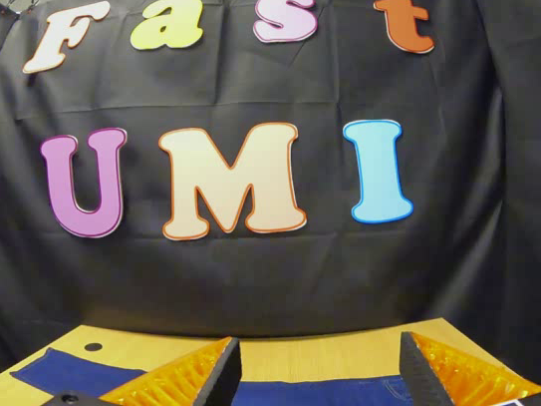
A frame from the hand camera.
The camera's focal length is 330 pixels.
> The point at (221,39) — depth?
~0.745 meters
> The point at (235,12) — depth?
~0.743 meters
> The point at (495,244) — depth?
~0.789 meters
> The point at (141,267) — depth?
~0.762 meters
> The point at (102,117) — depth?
~0.737 meters
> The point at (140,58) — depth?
~0.736 meters
